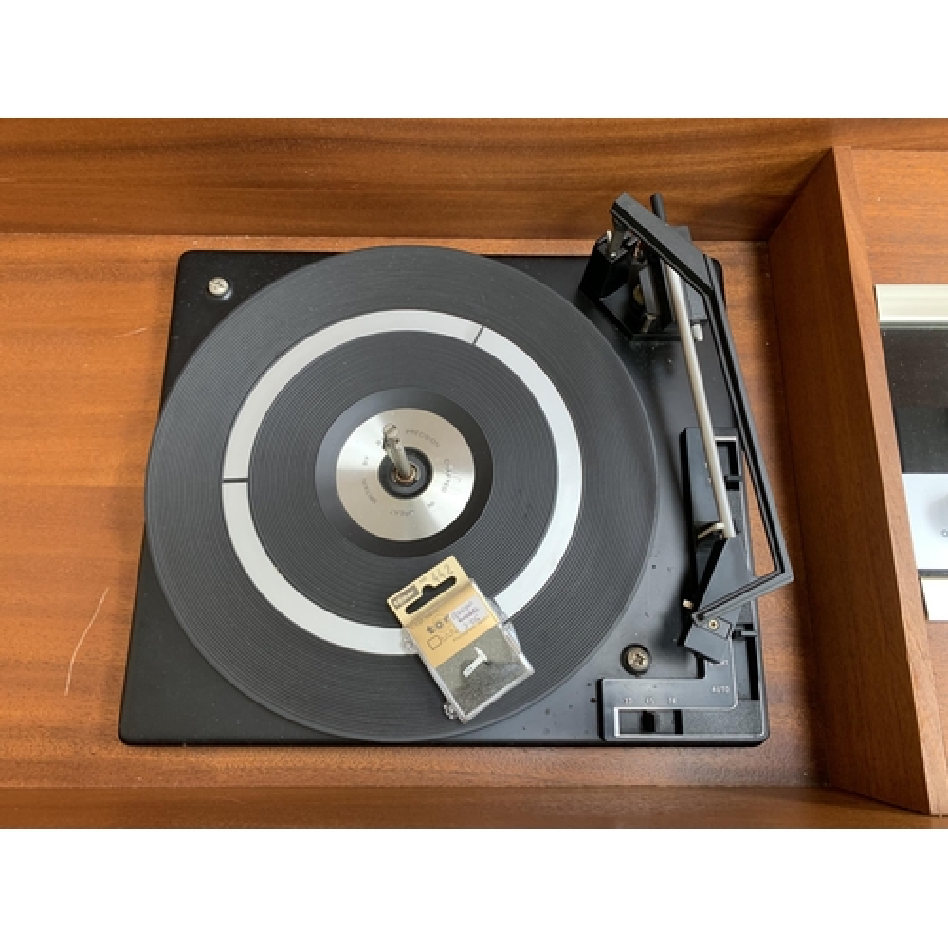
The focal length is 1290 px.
depth to the turntable platter seen at 363,531 (inches): 28
estimated depth of the point at 164,571 (inches): 27
straight-line distance the turntable platter seen at 363,531 to the point at 164,571 (inches): 4
the point at 804,520 camera distance (inches): 29
the point at 376,232 camera depth (inches): 31
the point at 749,306 depth (from camera) (inches): 31
